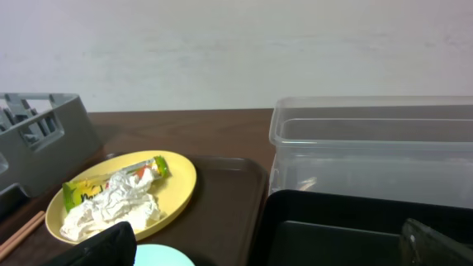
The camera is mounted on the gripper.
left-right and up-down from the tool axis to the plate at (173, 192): 0.124 m left / 0.140 m down
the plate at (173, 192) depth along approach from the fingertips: 0.239 m
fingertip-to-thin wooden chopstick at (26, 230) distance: 0.370 m
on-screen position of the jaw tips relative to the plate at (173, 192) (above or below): below
